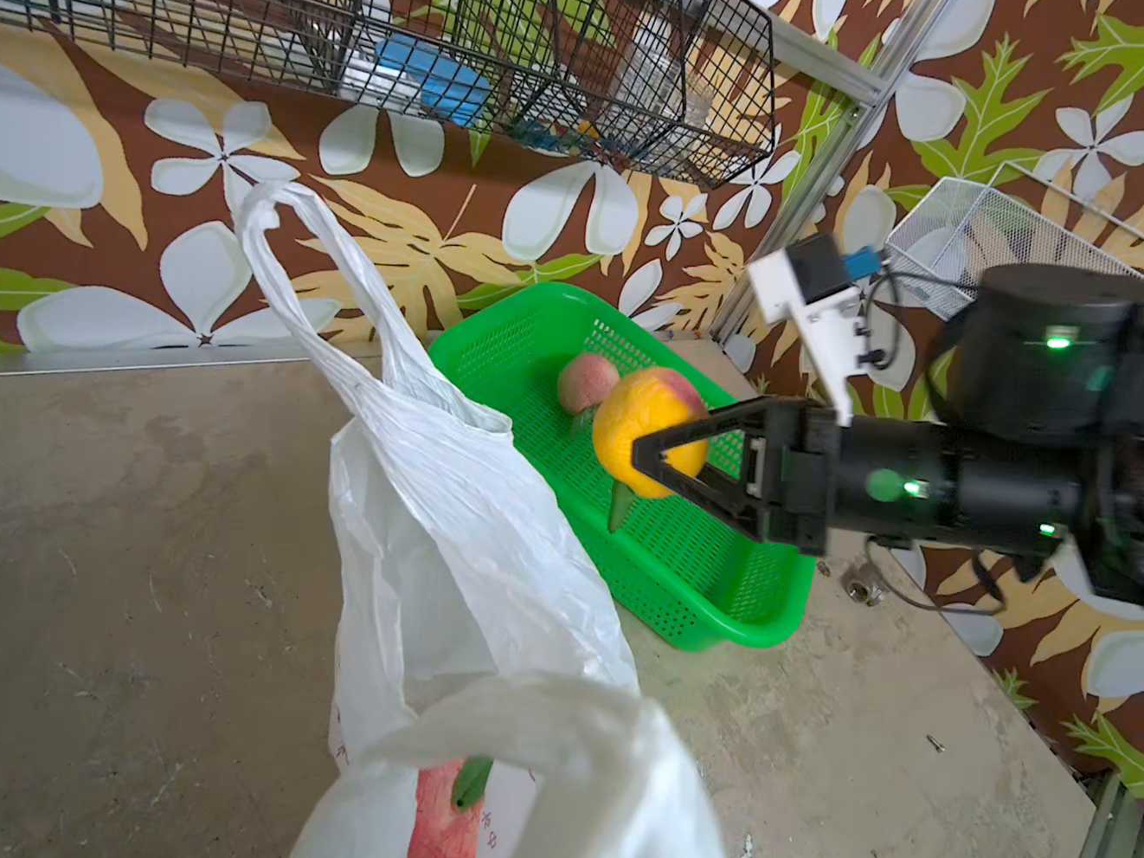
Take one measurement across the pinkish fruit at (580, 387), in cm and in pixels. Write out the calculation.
Actual size ≈ 6.7 cm
Opposite edges: (563, 408), (606, 358)
Apparent size = √((606 - 563)² + (408 - 358)²) = 66 px
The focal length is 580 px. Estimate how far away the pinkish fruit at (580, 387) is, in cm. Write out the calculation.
Distance = focal length · actual size / apparent size = 580 · 6.7 / 66 = 58.9 cm
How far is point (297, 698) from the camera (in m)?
0.37
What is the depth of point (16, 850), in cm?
27.6
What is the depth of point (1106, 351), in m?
0.22
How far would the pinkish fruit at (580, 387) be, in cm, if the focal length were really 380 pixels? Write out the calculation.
Distance = focal length · actual size / apparent size = 380 · 6.7 / 66 = 38.6 cm
